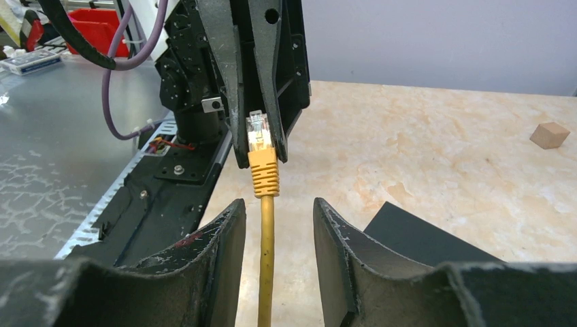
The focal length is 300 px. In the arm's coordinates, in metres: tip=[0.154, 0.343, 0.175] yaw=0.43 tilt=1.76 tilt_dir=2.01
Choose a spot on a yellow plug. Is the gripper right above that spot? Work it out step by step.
Yellow plug: pixel (263, 161)
Where the gripper would land: (280, 206)
Gap right in the picture ≈ -0.008 m
Gap up in the picture ≈ 0.004 m
Picture right, in the arm's axes = (cos(yaw), sin(yaw)) = (cos(0.43), sin(0.43)) = (0.909, 0.417)
Picture up, in the arm's axes = (-sin(yaw), cos(yaw)) = (-0.417, 0.909)
Move = gap right * picture right + gap up * picture up = -0.008 * (0.909, 0.417) + 0.004 * (-0.417, 0.909) = (-0.009, 0.000) m
New position = tip + move = (0.154, 0.343) + (-0.009, 0.000) = (0.145, 0.343) m
Length of the move = sqrt((-0.009)^2 + 0.000^2) = 0.009 m
Lined up (within 0.02 m)? 0.009 < 0.02, so yes
